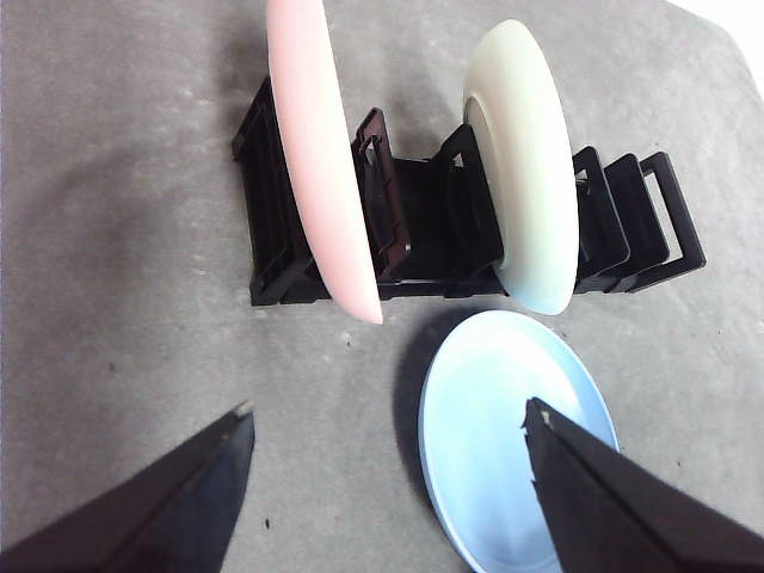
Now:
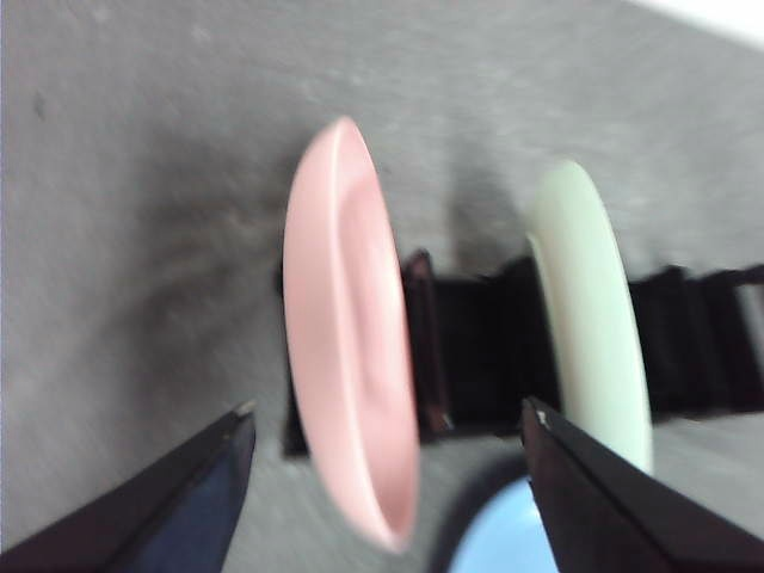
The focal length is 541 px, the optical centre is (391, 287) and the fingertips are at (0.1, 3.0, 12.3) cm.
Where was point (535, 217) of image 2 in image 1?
[478, 74]
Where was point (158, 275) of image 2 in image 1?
[119, 137]
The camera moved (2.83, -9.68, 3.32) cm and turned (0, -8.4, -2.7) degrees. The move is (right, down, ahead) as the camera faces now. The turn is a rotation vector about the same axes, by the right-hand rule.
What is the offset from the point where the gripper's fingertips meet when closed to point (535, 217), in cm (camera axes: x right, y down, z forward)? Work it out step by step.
In image 1: (478, 74)
Lens distortion: small
With the camera's turn undone = (478, 74) rotated by (0, 8.4, 2.7) degrees = (572, 73)
Shift in y = 73 - 217 = -144 px
Pixels from centre = 73 - 287 = -214 px
Depth = (focal length * move down - pixels from centre * move ahead) / shift = (541 * (-9.68) - (-214) * 3.32) / (-144) = (-5236.88 - (-710.48)) / (-144) = -4526.4 / (-144) = 31.4 cm
Right of the camera = (x - centre x) * depth / focal length = (535 - 391) * 31.4 / 541 = 8.4 cm
Down from the camera = (y - centre y) * depth / focal length = (217 - 287) * 31.4 / 541 = -4.1 cm
Offset = (right, down, depth) - fingertips = (8.4, -4.1, 31.4) - (0.1, 3.0, 12.3) = (8.3, -7.1, 19.1) cm
Is that point where the fingertips would close? no
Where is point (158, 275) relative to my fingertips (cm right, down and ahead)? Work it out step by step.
In image 1: (119, 137)
Lens distortion: small
With the camera's turn undone = (119, 137) rotated by (0, 8.4, 2.7) degrees = (219, 136)
Shift in y = 136 - 275 = -139 px
Pixels from centre = 136 - 287 = -151 px
Depth = (focal length * move down - pixels from centre * move ahead) / shift = (541 * (-9.68) - (-151) * 3.32) / (-139) = (-5236.88 - (-501.32)) / (-139) = -4735.56 / (-139) = 34.1 cm
Right of the camera = (x - centre x) * depth / focal length = (158 - 391) * 34.1 / 541 = -14.7 cm
Down from the camera = (y - centre y) * depth / focal length = (275 - 287) * 34.1 / 541 = -0.8 cm
Offset = (right, down, depth) - fingertips = (-14.7, -0.8, 34.1) - (0.1, 3.0, 12.3) = (-14.8, -3.8, 21.8) cm
Is that point where the fingertips would close? no
